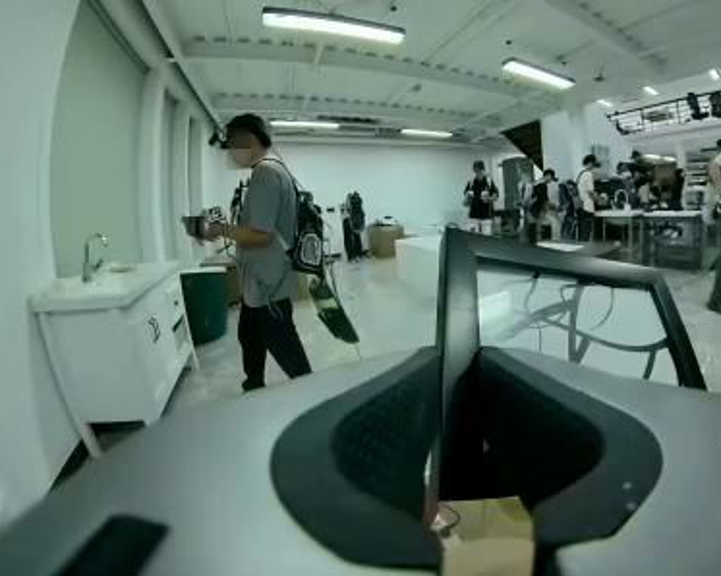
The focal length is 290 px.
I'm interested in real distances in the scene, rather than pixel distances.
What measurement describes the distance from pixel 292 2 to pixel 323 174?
11.504ft

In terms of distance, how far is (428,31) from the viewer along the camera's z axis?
225.0cm

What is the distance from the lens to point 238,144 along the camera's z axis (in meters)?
1.36

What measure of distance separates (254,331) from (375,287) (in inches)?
106.79

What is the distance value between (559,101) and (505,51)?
6.705 feet

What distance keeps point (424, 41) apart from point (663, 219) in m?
3.91

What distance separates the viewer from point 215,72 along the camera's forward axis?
3.24 m

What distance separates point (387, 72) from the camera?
300.8cm

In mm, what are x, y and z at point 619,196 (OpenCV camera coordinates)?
(3917, -1244, 3159)

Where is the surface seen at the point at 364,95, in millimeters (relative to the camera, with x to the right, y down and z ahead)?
(-100, -3167, 4285)

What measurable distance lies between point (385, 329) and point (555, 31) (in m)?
3.62

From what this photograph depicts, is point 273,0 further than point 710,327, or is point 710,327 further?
point 273,0

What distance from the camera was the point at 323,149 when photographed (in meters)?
5.26

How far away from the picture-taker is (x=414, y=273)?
3904mm

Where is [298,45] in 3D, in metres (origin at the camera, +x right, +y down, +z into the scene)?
(-0.894, -2.638, 2.691)

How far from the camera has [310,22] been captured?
70.35 inches

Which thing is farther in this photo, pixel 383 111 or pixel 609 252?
pixel 383 111

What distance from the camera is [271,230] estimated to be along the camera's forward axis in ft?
4.42

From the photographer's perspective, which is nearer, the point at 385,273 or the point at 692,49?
the point at 692,49

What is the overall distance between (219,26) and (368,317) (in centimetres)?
336.0

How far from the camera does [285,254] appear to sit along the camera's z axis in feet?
4.76
